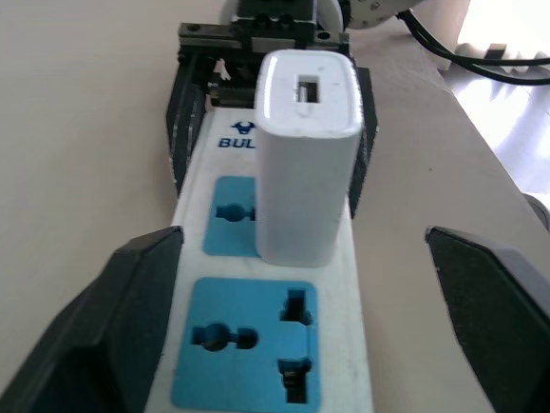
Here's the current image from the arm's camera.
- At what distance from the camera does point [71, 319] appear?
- Approximately 2.5 inches
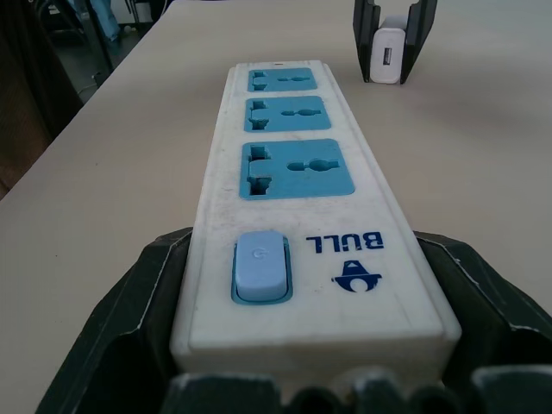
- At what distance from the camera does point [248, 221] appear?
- Approximately 3.4 inches
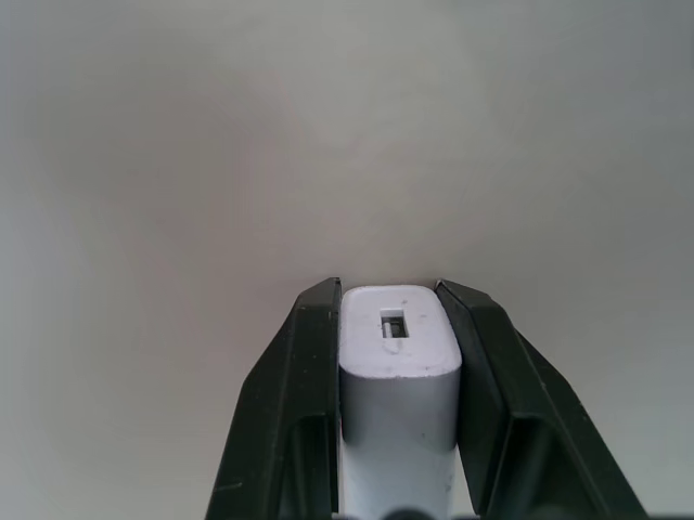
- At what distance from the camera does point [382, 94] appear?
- Approximately 3.9 inches
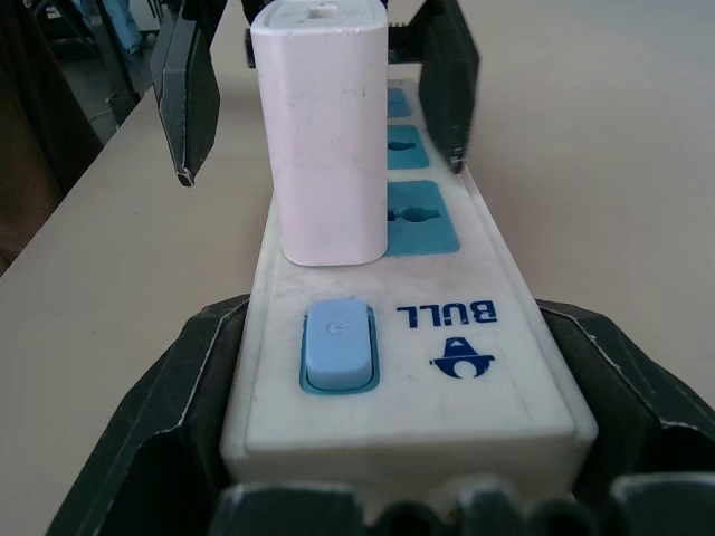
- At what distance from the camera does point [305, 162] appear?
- Approximately 3.3 inches
